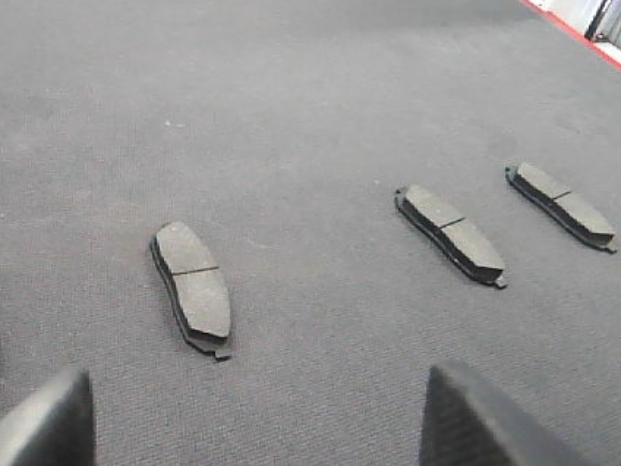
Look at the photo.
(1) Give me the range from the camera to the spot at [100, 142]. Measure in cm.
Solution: About 55.1 centimetres
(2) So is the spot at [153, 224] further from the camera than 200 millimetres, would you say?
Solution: Yes
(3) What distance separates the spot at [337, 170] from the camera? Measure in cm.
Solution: About 60.5 centimetres
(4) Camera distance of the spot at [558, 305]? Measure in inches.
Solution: About 21.6 inches
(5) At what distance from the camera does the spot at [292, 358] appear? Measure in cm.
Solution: About 44.3 centimetres
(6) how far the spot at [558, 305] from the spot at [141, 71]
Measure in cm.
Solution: About 40.4 centimetres
